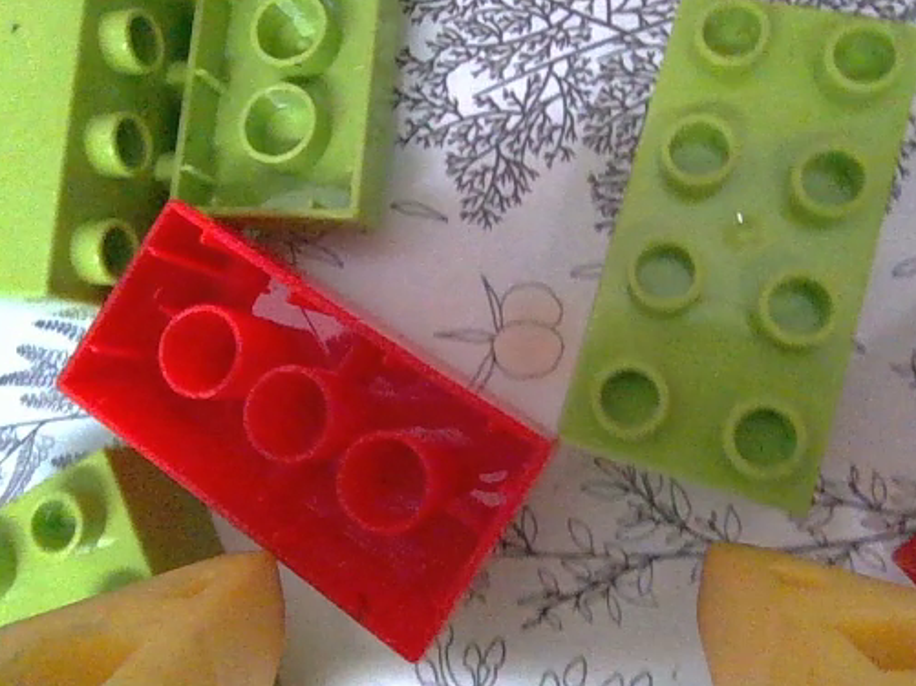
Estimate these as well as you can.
(1) Passing an item from the spot of the red lego at (x=340, y=450) to the spot of the green brick at (x=715, y=353), which image direction does it move: right or left?
[A] right [B] left
Solution: [A] right
(2) If this photo were printed on thin paper and viewed through the back against a light, would the green brick at (x=715, y=353) appear to the left or right of the red lego at (x=340, y=450)?
[A] left [B] right
Solution: [A] left
